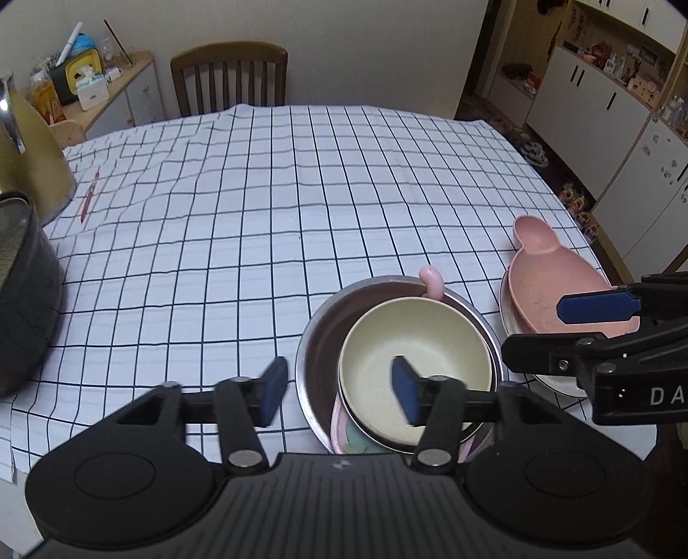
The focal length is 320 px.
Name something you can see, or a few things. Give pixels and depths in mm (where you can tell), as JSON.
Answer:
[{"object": "yellowish kettle", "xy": [30, 163]}, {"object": "steel bowl", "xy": [311, 344], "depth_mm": 287}, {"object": "red pen", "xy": [88, 199], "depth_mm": 440}, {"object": "pink bear-shaped plate", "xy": [554, 293], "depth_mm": 388}, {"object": "cream bowl", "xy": [412, 361]}, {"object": "black lidded pot", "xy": [21, 301]}]

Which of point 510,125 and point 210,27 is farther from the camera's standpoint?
point 510,125

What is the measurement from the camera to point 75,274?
35.6 cm

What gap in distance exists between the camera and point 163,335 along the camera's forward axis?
32.9 cm

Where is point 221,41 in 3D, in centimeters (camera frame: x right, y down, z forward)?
(-44.4, -91.8, 88.9)

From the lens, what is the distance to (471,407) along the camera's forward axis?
0.289ft

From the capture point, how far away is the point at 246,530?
1.59 inches

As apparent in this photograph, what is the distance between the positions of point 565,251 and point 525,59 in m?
3.136

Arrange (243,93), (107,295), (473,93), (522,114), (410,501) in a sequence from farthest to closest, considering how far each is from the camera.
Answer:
(473,93) → (522,114) → (243,93) → (107,295) → (410,501)

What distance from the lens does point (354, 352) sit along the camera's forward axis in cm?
27.2

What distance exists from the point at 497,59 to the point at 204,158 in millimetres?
3122

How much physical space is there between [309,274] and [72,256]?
378 millimetres

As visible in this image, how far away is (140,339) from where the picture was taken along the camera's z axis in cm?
32.3

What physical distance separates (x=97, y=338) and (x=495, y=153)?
2.639 feet

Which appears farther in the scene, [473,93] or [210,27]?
[473,93]

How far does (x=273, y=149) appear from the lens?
0.534 m

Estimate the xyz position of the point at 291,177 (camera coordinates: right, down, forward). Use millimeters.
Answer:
(-77, -176, 493)

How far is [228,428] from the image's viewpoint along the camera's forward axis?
72 millimetres
